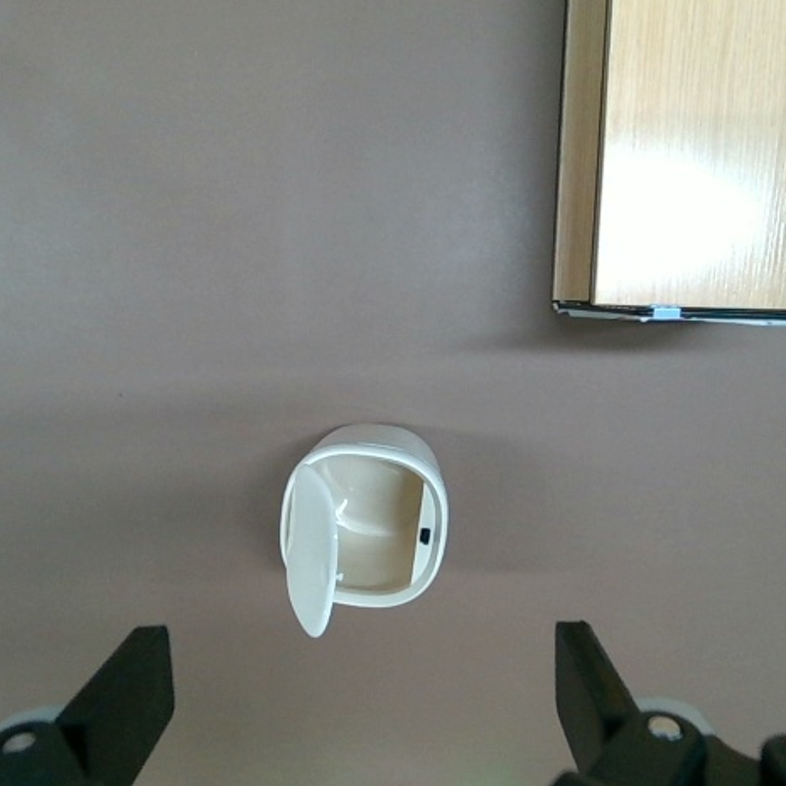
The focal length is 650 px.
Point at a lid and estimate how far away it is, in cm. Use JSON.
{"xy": [314, 535], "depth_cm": 51.0}
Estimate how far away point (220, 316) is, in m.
0.63
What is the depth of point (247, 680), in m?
0.69
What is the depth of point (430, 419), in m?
0.64
